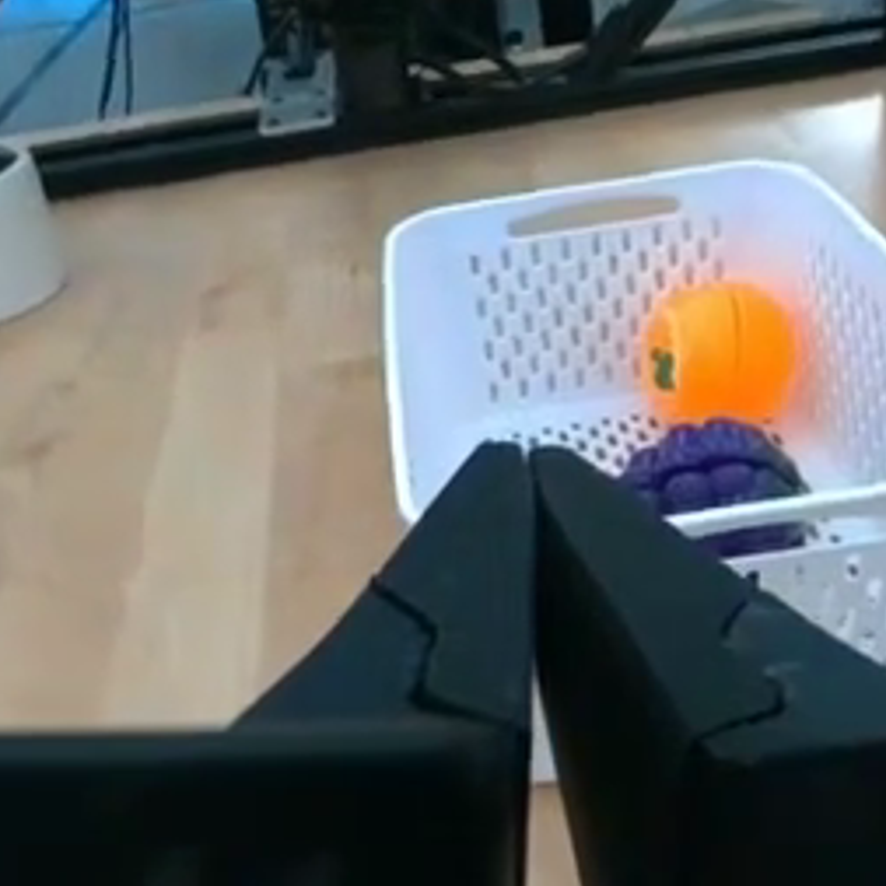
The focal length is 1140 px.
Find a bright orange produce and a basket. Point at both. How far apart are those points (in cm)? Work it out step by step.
Bright orange produce: pixel (723, 344), depth ≈ 37.9 cm
Basket: pixel (530, 278), depth ≈ 41.3 cm
Gap across the image ≈ 6.6 cm
Depth gap = 41.3 − 37.9 = 3.4 cm
Straight-line distance = √(gap across the image² + depth gap²) = √(6.6² + 3.4²) = 7.4 cm
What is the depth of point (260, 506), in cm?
41.0
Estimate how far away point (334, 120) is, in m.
0.75
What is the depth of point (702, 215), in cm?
40.2
